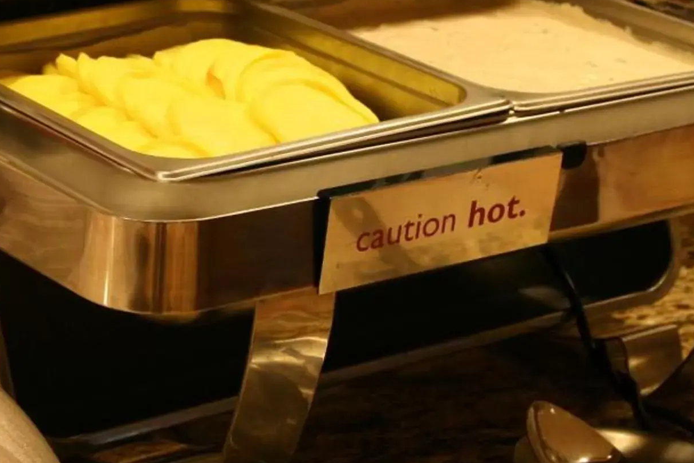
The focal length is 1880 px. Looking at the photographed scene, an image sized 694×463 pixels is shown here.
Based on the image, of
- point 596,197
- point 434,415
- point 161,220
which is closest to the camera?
point 161,220

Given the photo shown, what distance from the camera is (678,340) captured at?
145 centimetres

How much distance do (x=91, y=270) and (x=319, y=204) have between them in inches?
5.3

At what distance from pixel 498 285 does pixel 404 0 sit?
24 centimetres

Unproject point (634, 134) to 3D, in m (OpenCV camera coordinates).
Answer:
(0.18, -0.06, 1.20)

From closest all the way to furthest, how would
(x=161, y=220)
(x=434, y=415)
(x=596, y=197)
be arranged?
(x=161, y=220)
(x=596, y=197)
(x=434, y=415)

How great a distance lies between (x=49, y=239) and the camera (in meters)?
1.07

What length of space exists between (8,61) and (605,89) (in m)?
0.41

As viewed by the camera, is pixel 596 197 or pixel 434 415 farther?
pixel 434 415

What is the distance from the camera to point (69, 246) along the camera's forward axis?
3.46ft

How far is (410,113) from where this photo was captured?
1257mm

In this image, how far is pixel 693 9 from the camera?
5.56ft

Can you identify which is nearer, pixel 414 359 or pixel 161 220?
pixel 161 220

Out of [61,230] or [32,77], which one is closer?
[61,230]

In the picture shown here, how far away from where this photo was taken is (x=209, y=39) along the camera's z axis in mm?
1358

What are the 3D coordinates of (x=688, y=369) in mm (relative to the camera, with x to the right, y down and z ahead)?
(260, 105, 1453)

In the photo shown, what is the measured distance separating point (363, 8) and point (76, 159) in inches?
16.0

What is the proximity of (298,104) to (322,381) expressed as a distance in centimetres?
23

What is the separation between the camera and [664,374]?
145cm

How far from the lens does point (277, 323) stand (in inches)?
43.6

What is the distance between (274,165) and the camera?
1080 mm

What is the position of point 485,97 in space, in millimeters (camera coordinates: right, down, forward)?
(88, -85, 1199)

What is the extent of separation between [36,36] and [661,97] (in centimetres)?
44
